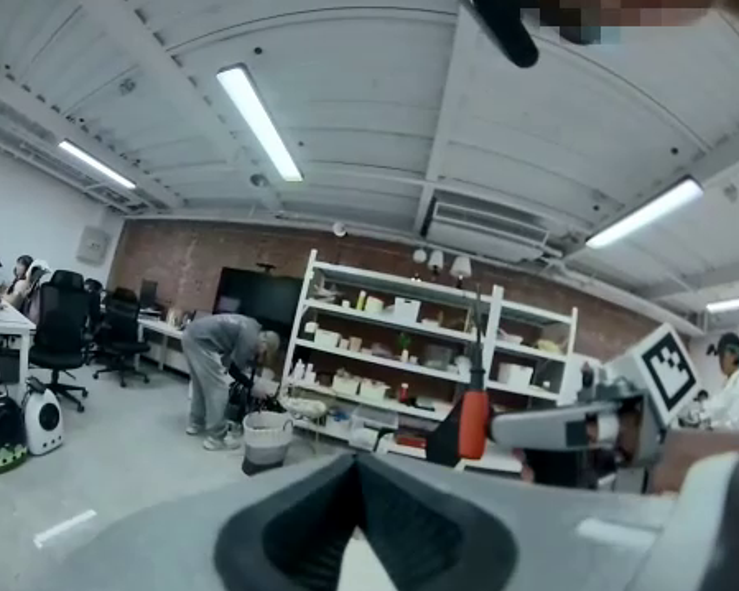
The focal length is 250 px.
viewer distance to the point at 157,303 (metres): 3.12
shallower of the point at 318,111 and the point at 199,223: point at 318,111
the point at 316,221 range from camera (metres): 3.32
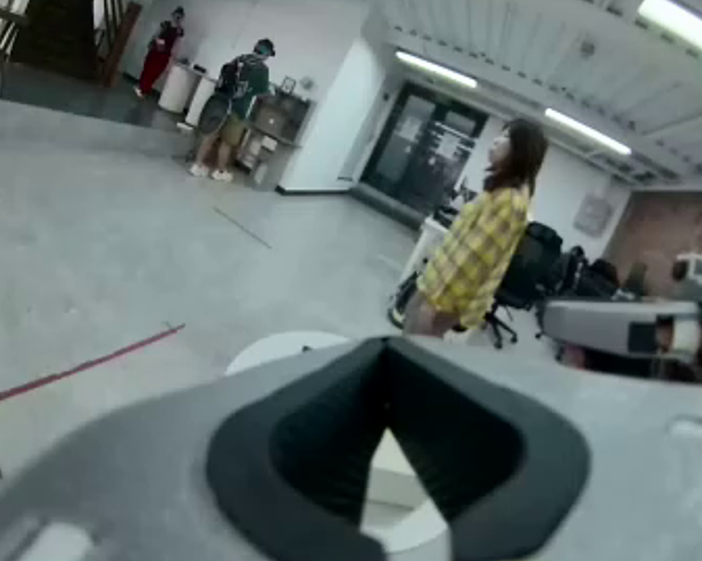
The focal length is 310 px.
viewer distance to the point at 438,9 (metres): 2.56
shallower of the point at 194,109 and the point at 600,30: point at 600,30
the point at 121,188 range from camera (metres): 2.16
